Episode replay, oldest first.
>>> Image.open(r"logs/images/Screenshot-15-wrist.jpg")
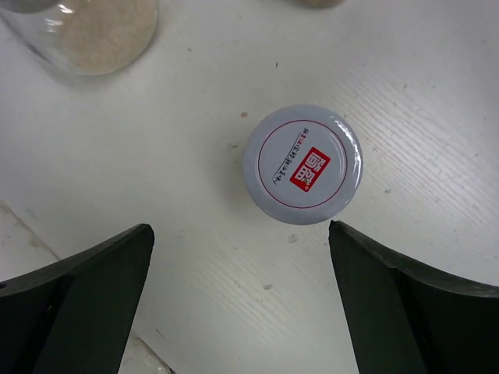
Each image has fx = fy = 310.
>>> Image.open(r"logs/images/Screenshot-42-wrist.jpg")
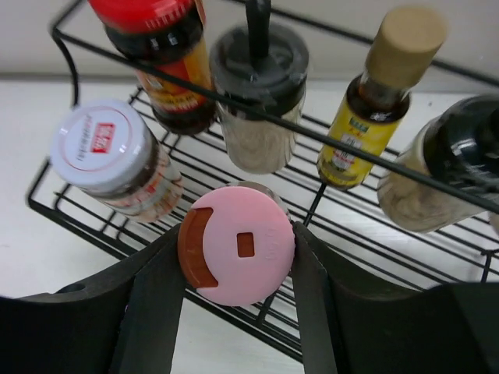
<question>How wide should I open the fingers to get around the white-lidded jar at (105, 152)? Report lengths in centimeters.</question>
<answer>5.8</answer>
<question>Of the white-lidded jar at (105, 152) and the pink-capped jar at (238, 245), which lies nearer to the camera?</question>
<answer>pink-capped jar</answer>
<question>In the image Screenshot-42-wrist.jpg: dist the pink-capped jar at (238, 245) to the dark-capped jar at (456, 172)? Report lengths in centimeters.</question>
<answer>12.9</answer>
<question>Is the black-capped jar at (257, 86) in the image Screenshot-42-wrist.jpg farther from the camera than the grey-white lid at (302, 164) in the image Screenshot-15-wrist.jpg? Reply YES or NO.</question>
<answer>YES</answer>
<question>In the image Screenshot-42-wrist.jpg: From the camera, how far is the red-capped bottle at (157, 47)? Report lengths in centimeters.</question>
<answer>19.1</answer>
